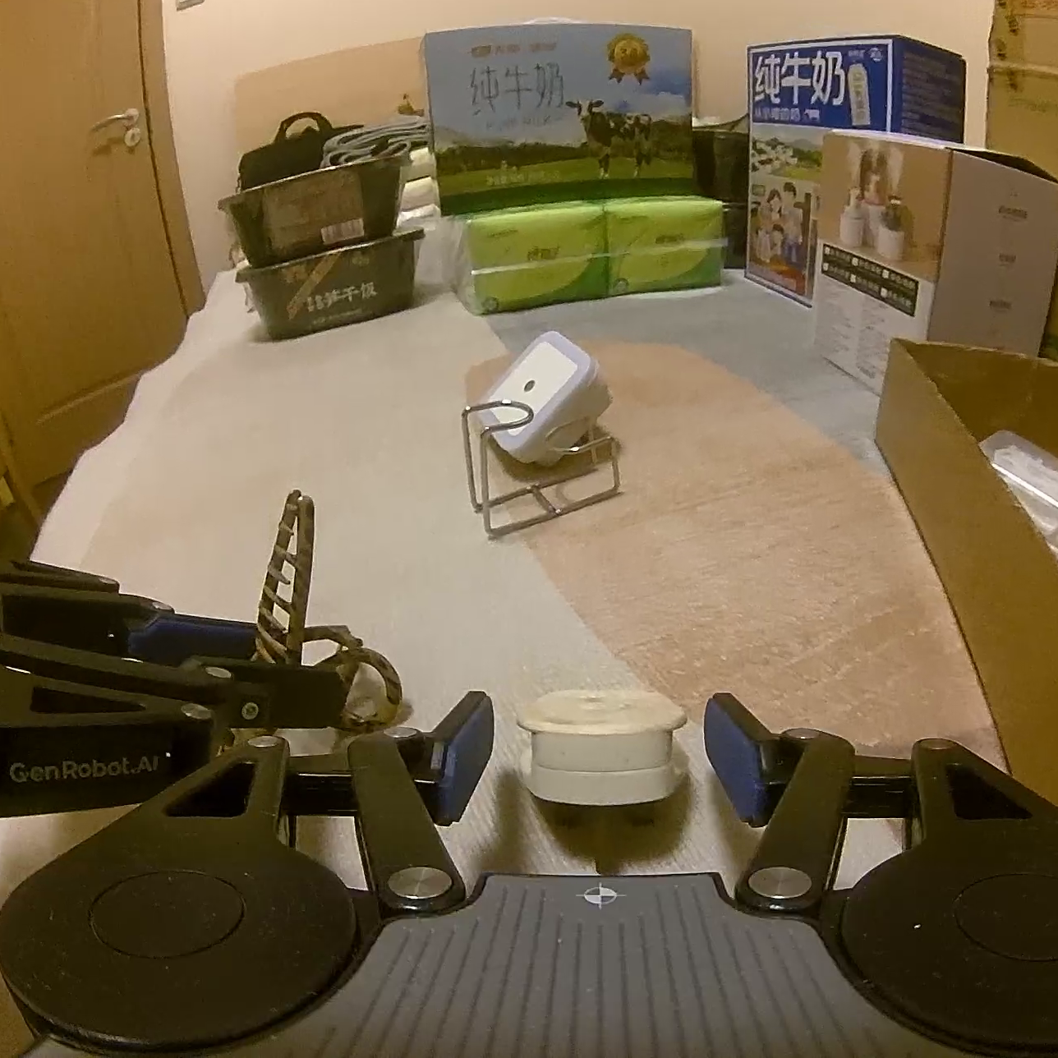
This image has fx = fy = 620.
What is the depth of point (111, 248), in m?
1.135
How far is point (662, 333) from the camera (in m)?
0.471
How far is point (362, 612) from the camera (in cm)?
23.5
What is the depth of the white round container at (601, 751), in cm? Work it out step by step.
Actual size ≈ 3.0 cm
Opposite edges: (530, 747), (674, 747)
Size in pixels = 674 - 530 = 144 px
Distance = focal length × actual size / size in pixels = 620 × 3.0 / 144 = 12.9 cm
